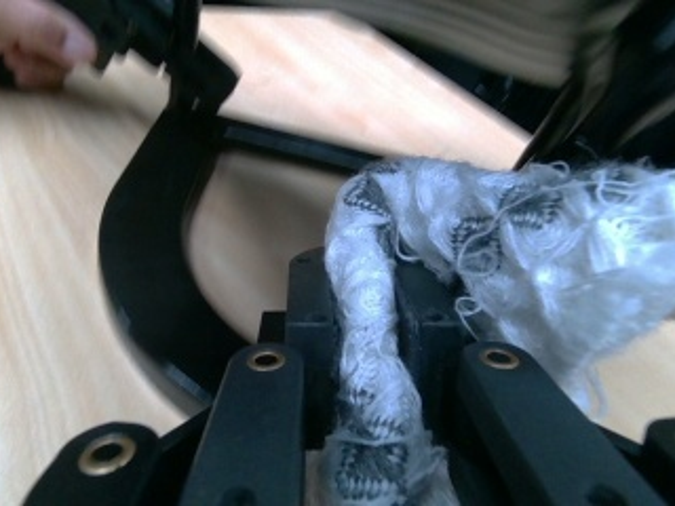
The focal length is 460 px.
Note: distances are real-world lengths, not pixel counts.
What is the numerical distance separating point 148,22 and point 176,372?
0.199 metres

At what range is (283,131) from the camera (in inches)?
12.70

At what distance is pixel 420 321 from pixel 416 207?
33 millimetres

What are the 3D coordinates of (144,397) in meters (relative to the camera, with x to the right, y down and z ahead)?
(-0.075, 0.056, 0.175)

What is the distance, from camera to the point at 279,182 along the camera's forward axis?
0.301m

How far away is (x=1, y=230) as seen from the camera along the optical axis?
0.689 feet

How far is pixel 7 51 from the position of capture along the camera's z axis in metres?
0.261

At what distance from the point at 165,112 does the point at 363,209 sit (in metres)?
0.250

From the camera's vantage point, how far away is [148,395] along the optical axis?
6.93 inches

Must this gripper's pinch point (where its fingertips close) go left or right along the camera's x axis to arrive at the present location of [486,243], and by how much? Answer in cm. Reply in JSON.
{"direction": "right", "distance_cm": 2.6}

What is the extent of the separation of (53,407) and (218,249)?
10.7 centimetres

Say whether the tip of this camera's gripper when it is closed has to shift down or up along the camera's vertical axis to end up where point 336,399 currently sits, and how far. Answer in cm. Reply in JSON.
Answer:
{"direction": "down", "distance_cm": 1.9}

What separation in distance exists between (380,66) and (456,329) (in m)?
0.478

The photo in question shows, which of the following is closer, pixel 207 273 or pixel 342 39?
pixel 207 273

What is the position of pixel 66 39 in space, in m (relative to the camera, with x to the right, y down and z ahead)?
(-0.150, -0.119, 0.246)

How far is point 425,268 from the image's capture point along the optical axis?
95 mm

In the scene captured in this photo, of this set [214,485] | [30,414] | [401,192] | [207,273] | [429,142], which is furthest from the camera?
[429,142]

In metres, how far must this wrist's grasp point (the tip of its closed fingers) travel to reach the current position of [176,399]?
0.105

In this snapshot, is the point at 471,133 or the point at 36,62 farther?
the point at 471,133

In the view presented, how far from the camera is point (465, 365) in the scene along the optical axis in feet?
0.231

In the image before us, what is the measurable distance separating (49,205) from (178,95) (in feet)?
0.365

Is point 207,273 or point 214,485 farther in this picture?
point 207,273

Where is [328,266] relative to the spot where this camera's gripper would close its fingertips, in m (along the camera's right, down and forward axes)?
(-0.005, -0.004, -0.018)

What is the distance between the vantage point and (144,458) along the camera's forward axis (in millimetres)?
54

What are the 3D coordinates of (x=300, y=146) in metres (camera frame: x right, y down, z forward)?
(-0.026, -0.074, 0.318)

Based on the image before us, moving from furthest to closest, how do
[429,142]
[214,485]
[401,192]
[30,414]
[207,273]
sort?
[429,142], [207,273], [30,414], [401,192], [214,485]

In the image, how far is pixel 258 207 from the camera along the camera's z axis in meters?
0.277
